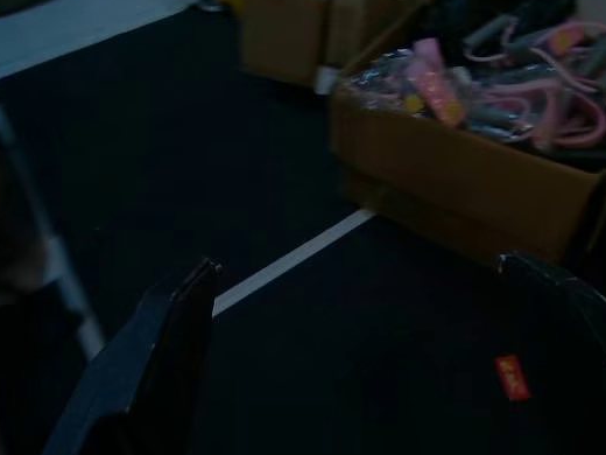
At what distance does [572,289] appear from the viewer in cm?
8.2

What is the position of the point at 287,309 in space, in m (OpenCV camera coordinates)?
(-0.029, 0.158, 0.924)

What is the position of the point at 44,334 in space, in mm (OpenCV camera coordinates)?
(-500, 207, 955)

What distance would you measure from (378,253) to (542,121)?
0.408 m

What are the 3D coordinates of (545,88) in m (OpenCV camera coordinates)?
(0.399, -0.228, 0.750)

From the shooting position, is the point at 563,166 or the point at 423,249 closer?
the point at 563,166

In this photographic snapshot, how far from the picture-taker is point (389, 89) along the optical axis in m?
0.789

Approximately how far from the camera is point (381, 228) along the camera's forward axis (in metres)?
1.028

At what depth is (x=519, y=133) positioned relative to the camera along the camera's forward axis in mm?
723

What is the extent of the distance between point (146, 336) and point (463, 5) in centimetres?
98.1

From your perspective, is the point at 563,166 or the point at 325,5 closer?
the point at 563,166

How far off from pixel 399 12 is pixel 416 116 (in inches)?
20.18

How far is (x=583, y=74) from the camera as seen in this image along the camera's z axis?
0.751 meters

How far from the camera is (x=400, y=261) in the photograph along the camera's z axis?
967 mm

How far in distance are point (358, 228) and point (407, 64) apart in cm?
37.3

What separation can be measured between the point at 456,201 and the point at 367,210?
255 millimetres

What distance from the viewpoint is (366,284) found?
0.941m

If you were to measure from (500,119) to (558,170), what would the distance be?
122 millimetres

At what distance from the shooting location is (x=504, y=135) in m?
0.734

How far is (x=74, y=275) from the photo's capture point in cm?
103.6

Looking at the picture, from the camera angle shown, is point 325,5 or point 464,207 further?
point 325,5
